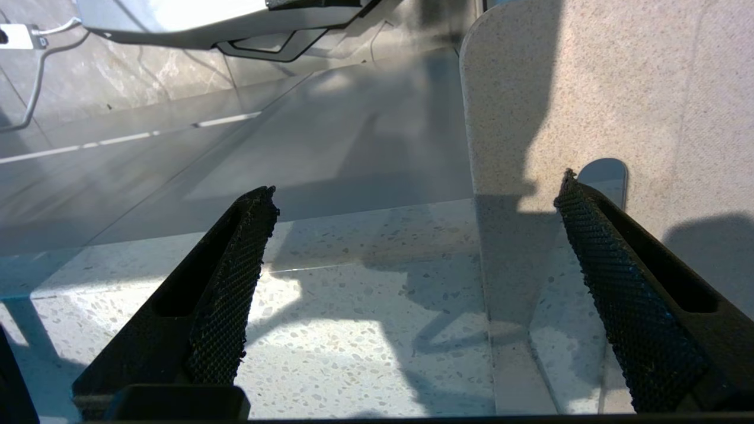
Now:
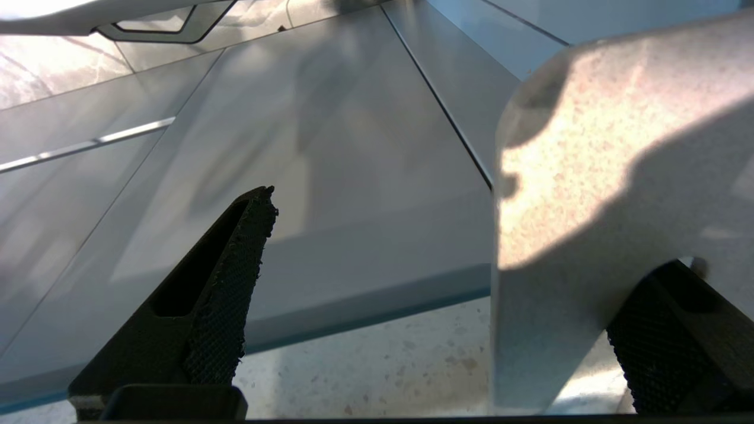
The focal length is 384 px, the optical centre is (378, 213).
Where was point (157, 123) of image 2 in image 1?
[244, 116]
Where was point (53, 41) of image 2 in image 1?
[181, 59]
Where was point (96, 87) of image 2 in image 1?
[203, 96]
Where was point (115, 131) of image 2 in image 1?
[210, 120]
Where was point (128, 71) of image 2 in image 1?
[231, 87]
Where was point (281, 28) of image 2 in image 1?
[363, 61]
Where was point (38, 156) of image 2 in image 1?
[151, 133]
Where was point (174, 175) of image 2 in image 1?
[249, 145]
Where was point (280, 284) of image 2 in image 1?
[312, 207]
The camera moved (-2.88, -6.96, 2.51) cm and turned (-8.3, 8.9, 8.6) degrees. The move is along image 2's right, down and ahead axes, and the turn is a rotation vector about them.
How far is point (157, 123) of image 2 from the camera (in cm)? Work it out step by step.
Same point in image 1: (244, 116)
Lens distortion: small
Without the rotation = (244, 116) rotated by (8.3, -8.9, -8.6) degrees = (145, 73)
Disparity in y = 73 − 123 = -50 px
Pixels from centre = 73 − 213 = -140 px
Depth = (focal length × move down − pixels from centre × move ahead) / disparity = (384 × (-6.96) − (-140) × 2.51) / (-50) = (-2672.64 − (-351.4)) / (-50) = -2321.24 / (-50) = 46.4 cm
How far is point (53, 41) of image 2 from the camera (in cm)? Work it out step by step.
Same point in image 1: (181, 59)
Lens distortion: small
Without the rotation = (181, 59) rotated by (8.3, -8.9, -8.6) degrees = (49, 11)
Disparity in y = 11 − 41 = -30 px
Pixels from centre = 11 − 213 = -202 px
Depth = (focal length × move down − pixels from centre × move ahead) / disparity = (384 × (-6.96) − (-202) × 2.51) / (-30) = (-2672.64 − (-507.02)) / (-30) = -2165.62 / (-30) = 72.2 cm
